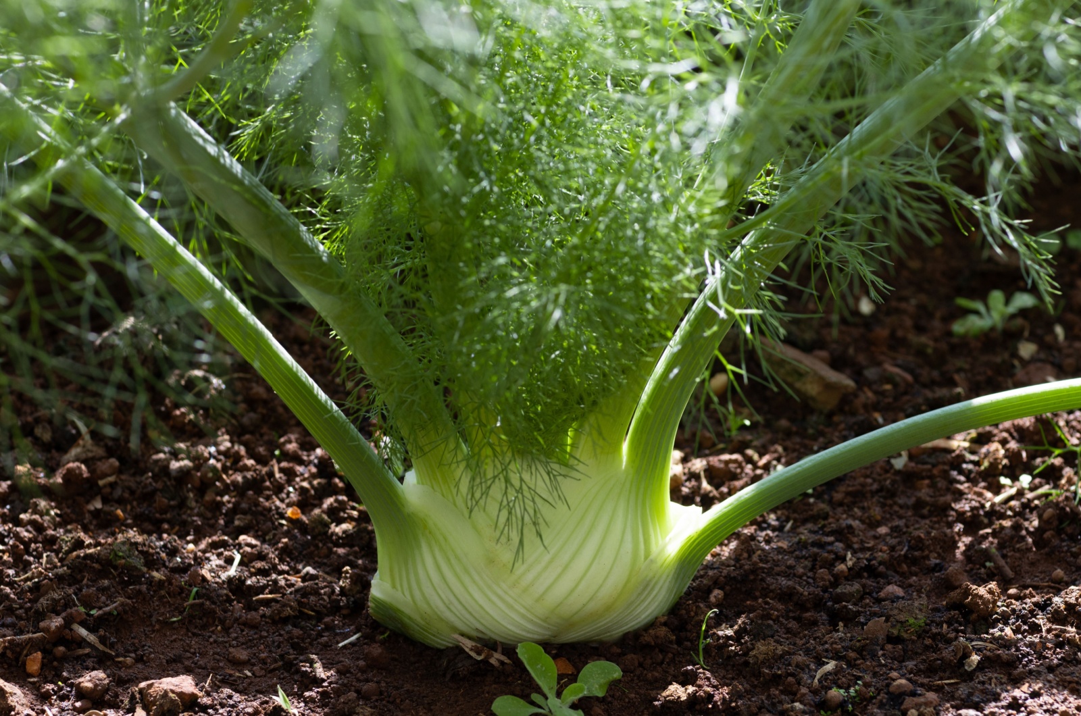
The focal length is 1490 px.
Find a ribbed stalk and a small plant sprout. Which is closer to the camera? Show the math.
Ribbed stalk: pixel (304, 275), depth ~ 44.2 cm
Small plant sprout: pixel (992, 311), depth ~ 62.5 cm
Depths: 44.2 < 62.5
Answer: ribbed stalk
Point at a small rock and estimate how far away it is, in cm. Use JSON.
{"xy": [808, 375], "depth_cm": 59.1}
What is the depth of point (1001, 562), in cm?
49.8
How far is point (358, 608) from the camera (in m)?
0.500
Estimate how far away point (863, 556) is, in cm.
50.8
